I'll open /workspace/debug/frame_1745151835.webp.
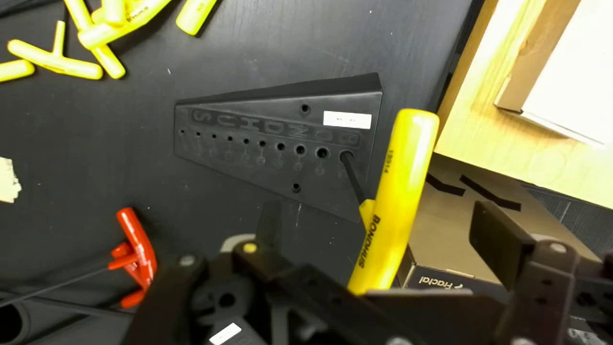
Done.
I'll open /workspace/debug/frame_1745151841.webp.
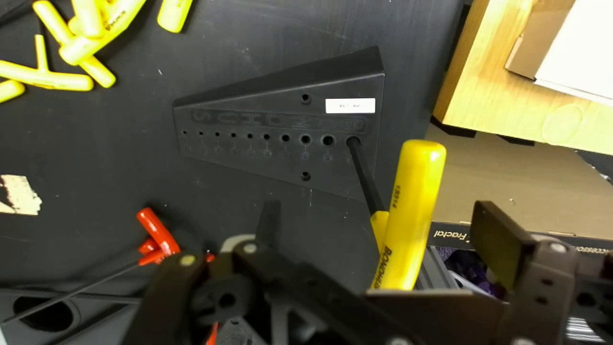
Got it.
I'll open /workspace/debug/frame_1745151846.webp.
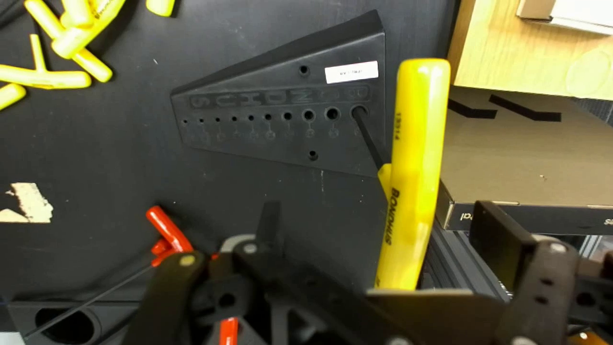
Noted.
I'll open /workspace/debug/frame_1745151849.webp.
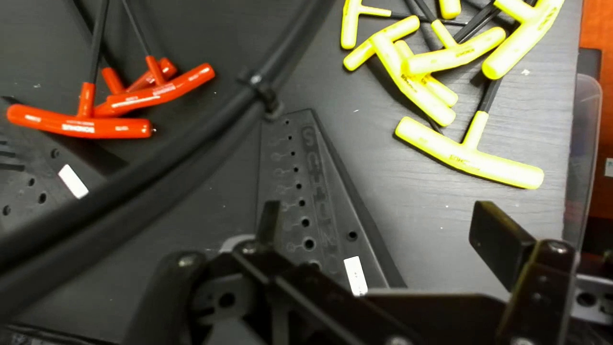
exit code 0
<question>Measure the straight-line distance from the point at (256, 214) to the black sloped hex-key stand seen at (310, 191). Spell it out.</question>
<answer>Seven centimetres</answer>
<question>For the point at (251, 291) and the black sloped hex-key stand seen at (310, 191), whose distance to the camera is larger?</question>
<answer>The black sloped hex-key stand seen at (310, 191)</answer>
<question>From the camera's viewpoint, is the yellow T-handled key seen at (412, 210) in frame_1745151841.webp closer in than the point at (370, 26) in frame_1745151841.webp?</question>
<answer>Yes</answer>
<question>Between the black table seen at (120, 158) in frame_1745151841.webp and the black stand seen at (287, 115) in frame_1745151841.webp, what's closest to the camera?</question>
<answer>The black stand</answer>
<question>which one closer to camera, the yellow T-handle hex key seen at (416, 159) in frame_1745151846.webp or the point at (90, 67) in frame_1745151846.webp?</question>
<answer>The yellow T-handle hex key seen at (416, 159) in frame_1745151846.webp</answer>
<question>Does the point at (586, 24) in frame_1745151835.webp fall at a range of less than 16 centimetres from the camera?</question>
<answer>No</answer>
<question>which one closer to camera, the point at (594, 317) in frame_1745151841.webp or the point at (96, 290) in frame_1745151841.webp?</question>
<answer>The point at (594, 317) in frame_1745151841.webp</answer>
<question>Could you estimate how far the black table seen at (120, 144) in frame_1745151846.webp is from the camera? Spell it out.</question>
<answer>Thirty-six centimetres</answer>
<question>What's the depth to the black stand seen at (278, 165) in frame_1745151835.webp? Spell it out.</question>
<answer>Thirty-four centimetres</answer>
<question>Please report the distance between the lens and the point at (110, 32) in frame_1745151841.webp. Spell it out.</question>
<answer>Twenty-eight centimetres</answer>
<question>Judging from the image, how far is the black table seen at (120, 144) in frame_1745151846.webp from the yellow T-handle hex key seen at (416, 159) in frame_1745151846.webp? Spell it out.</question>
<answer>Thirty-two centimetres</answer>
